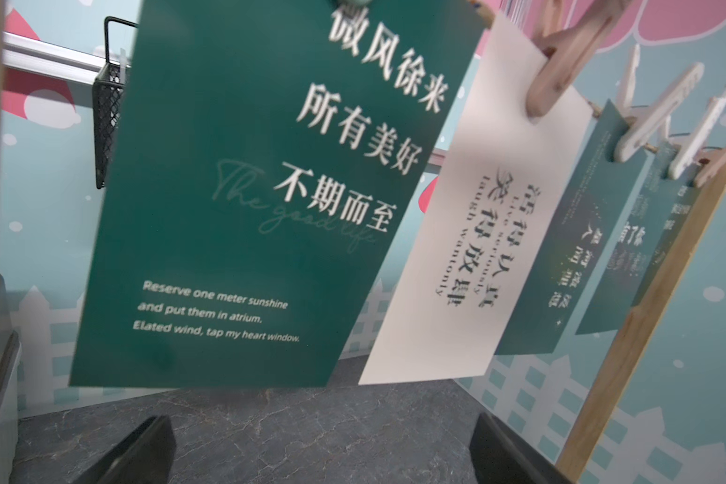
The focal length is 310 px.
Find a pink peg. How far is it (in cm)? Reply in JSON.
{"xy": [561, 52], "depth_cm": 12.9}
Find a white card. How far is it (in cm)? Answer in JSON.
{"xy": [473, 227], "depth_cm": 16.2}
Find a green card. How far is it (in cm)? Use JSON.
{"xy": [255, 179], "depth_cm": 10.0}
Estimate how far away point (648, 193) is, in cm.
24.7
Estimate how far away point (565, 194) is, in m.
0.196
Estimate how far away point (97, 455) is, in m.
0.388
